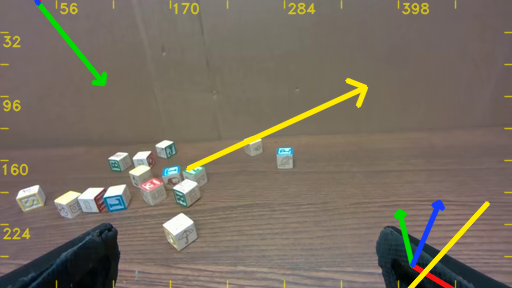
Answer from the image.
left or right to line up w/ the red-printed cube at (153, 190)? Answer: In the photo, the red-printed cube at (153, 190) is found to the left of the gripper.
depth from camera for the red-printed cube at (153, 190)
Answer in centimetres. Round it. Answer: Relative to the camera, the red-printed cube at (153, 190) sits at a depth of 43 cm.
